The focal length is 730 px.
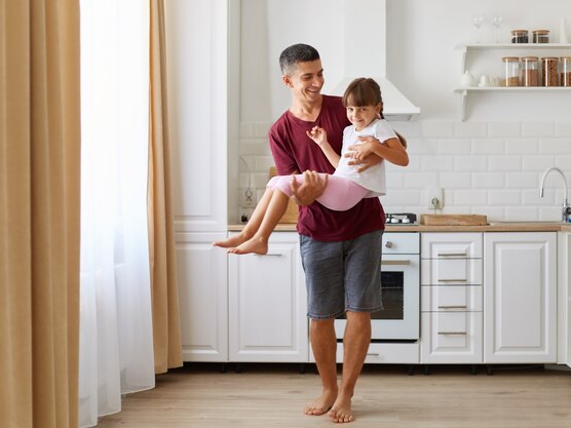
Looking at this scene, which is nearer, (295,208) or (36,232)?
(36,232)

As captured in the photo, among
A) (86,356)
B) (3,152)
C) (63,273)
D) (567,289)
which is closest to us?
(3,152)

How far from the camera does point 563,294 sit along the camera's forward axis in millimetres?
3990

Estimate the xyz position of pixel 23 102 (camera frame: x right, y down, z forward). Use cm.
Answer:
(-73, -31, 205)

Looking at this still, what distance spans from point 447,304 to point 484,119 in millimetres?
1310

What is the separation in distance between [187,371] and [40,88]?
2432mm

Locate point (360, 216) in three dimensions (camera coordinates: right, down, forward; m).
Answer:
(0.34, 0.01, 3.23)

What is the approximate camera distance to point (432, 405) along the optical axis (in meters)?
3.45

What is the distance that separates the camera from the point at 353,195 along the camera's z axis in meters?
2.89

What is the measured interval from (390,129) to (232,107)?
1650mm

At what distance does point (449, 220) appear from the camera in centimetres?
422

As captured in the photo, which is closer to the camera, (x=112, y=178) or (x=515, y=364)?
(x=112, y=178)

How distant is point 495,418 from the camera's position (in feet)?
10.6

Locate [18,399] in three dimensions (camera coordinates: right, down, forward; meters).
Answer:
(-0.74, 0.52, 2.04)

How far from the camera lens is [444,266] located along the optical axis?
4.02 metres

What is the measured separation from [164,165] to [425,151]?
5.57 feet

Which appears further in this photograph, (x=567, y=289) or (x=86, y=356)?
(x=567, y=289)

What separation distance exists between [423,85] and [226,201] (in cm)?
152

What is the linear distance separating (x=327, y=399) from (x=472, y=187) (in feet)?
6.29

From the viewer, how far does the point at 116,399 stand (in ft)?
10.7

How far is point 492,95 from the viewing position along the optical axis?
15.2ft

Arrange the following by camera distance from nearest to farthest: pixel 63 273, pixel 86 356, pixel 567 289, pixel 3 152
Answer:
pixel 3 152, pixel 63 273, pixel 86 356, pixel 567 289

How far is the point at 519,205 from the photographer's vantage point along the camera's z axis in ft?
15.1
